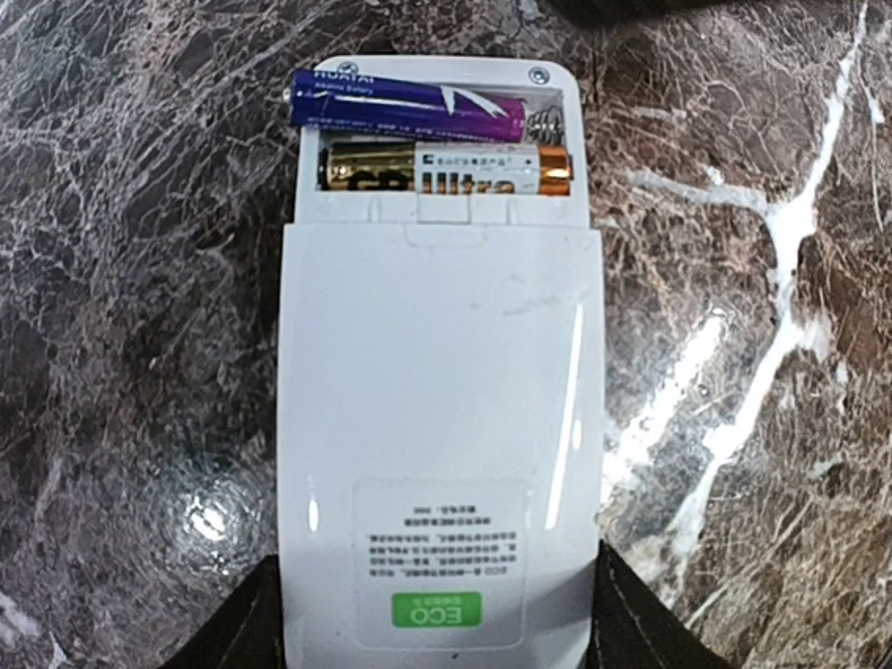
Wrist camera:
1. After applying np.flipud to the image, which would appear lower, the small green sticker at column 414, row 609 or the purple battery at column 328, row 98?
The purple battery
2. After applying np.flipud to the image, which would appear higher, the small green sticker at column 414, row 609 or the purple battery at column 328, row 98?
The small green sticker
